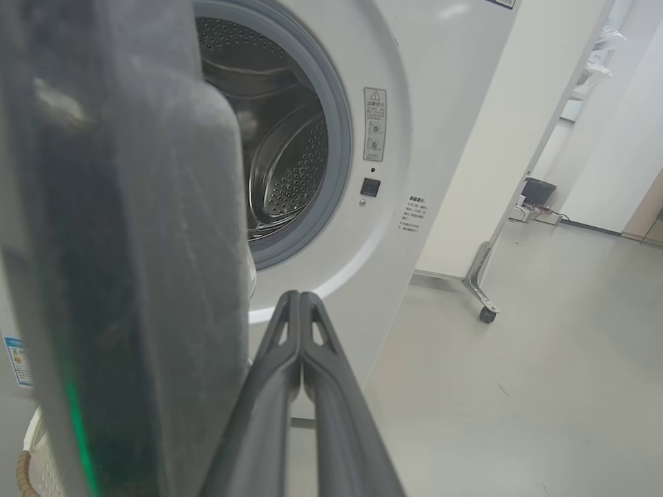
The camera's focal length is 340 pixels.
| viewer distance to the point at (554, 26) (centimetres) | 89.6 |
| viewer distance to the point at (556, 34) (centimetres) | 90.6 |
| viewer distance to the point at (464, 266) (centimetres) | 125.0 |
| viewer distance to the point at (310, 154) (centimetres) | 43.8 |
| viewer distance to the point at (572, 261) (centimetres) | 212.8 |
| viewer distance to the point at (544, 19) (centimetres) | 88.4 |
